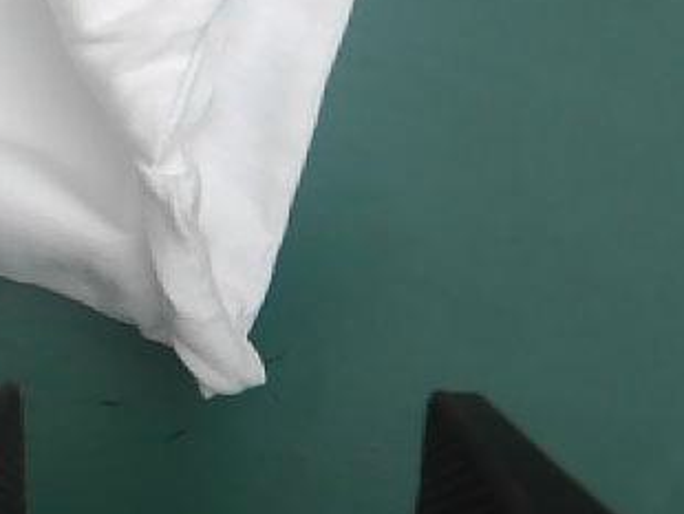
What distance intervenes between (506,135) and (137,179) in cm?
9.8

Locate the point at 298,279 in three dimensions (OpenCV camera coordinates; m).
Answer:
(-0.011, 0.006, 0.288)

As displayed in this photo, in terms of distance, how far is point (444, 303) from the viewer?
0.295m

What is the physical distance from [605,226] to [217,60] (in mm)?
111

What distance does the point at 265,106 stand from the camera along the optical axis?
0.925 ft

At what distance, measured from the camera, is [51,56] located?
0.272 m

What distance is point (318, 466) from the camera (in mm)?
294

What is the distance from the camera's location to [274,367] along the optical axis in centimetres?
29.0

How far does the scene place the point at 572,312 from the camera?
0.300 m

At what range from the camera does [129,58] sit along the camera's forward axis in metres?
0.254

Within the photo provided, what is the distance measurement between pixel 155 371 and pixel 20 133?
0.072 meters

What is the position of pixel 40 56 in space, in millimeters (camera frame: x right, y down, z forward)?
(-77, -52, 271)

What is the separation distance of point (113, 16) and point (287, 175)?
6.3cm

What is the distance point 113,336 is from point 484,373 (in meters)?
0.098

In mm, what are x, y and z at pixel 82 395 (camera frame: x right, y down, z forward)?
(-68, 37, 283)

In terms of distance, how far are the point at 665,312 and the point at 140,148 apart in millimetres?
146

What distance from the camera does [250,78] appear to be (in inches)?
11.03

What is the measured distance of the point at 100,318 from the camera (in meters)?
0.282
